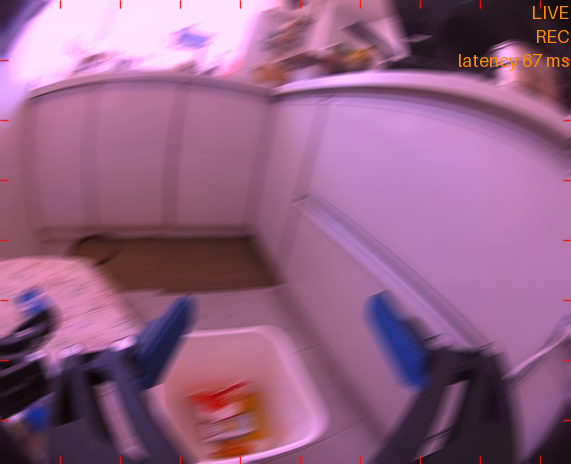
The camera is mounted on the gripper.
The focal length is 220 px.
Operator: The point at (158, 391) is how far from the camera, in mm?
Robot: 213 mm.
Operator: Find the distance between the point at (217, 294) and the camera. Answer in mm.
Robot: 787 mm.
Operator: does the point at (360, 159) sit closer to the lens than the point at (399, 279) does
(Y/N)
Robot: N.
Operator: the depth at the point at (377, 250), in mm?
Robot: 423 mm.
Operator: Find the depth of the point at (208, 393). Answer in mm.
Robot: 361 mm.
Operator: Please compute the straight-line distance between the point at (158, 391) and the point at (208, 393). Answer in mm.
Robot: 189 mm.
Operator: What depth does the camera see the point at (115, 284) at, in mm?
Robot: 654 mm.
